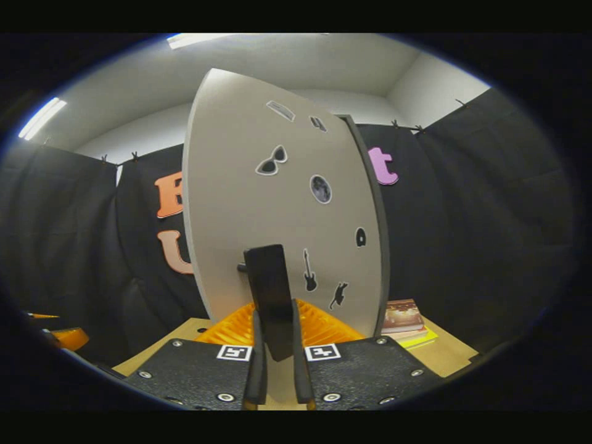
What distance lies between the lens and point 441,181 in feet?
3.24

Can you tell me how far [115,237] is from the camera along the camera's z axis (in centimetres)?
86.0

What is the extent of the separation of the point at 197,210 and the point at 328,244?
0.13 m

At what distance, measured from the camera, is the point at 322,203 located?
203mm

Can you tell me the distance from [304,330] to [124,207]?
56.24 inches

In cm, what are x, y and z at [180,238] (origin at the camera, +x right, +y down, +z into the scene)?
(-63.9, 10.1, 94.9)

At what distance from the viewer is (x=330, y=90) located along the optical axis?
191.7 cm

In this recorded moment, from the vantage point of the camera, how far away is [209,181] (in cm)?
12.9

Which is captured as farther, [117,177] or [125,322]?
[117,177]

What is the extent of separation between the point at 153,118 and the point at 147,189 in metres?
1.62

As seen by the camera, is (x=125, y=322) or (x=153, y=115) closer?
(x=125, y=322)

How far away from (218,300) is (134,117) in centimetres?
304.0

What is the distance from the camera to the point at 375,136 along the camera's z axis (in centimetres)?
107.7

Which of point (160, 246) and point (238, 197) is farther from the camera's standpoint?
point (160, 246)

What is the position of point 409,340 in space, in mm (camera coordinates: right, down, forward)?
(430, 475, 498)

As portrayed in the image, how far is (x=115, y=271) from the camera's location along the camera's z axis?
31.40 inches

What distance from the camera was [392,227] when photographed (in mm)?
995
